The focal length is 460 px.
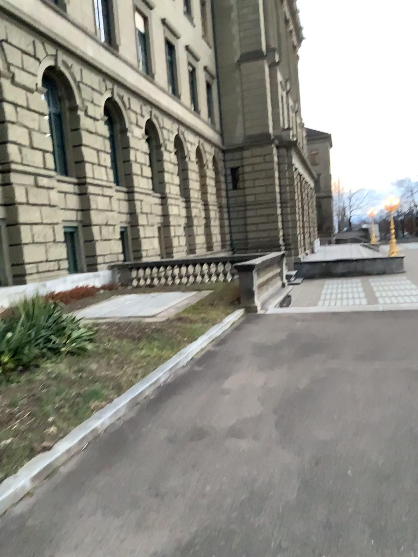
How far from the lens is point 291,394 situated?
4.62 metres

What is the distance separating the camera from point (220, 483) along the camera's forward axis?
2959 mm

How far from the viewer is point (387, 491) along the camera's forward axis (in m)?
2.76

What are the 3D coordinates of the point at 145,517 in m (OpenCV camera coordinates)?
(-0.36, 1.40, 2.64)

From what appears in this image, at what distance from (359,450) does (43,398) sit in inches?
114

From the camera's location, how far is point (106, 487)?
9.87 feet

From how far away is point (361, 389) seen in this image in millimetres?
4582

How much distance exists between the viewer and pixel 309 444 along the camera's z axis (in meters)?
3.44

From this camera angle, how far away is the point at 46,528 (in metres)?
2.59

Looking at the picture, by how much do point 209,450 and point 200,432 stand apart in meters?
0.35

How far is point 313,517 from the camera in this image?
2.55 m

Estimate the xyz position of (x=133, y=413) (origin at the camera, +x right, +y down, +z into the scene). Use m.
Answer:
(-0.71, 1.33, 4.37)

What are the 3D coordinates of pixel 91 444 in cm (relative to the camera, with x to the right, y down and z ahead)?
(-94, 138, 371)

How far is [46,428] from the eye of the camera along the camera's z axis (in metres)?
3.83
